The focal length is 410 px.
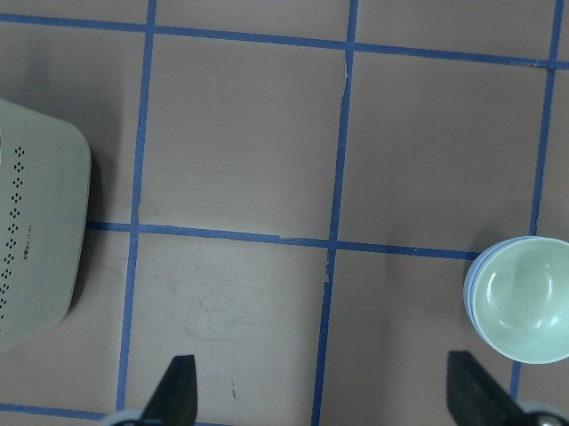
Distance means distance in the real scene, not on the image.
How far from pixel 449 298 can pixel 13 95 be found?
576 millimetres

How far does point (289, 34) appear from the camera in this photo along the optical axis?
0.485 meters

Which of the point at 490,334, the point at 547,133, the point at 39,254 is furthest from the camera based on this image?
the point at 547,133

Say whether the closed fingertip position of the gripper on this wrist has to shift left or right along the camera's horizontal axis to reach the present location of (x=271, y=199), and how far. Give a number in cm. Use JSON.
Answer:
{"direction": "left", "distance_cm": 3.2}

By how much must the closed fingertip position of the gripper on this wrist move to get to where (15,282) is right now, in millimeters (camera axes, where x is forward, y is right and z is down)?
(212, -260, 6)

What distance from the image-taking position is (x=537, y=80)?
48.8 cm

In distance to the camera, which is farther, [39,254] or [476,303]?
[476,303]

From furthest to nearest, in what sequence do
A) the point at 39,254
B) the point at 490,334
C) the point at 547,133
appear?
the point at 547,133
the point at 490,334
the point at 39,254

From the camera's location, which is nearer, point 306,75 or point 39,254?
point 39,254

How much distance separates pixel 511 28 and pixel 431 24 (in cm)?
9.5

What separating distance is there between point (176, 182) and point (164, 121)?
0.243 ft

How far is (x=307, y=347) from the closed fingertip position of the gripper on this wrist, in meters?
0.354

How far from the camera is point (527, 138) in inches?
19.33

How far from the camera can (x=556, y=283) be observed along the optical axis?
47.7 cm

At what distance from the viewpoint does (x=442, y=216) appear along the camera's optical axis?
0.495 metres

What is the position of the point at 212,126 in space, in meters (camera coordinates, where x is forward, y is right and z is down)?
(0.489, -0.090, -0.102)

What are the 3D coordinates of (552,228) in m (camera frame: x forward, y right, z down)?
(0.498, 0.321, 0.020)

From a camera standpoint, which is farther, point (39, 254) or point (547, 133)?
point (547, 133)

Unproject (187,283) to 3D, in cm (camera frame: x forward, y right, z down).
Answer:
(49.5, -12.2, 8.6)

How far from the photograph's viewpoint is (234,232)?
0.492m

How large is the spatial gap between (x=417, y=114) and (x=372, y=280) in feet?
0.671

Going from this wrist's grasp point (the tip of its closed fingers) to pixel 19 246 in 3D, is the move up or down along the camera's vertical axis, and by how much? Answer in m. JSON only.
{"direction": "up", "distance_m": 0.028}

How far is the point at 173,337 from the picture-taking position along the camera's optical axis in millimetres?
497

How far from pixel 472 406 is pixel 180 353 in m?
0.432

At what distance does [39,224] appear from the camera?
39.3 cm

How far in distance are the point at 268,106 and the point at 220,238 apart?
0.167 m

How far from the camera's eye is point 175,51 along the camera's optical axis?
48.5 cm
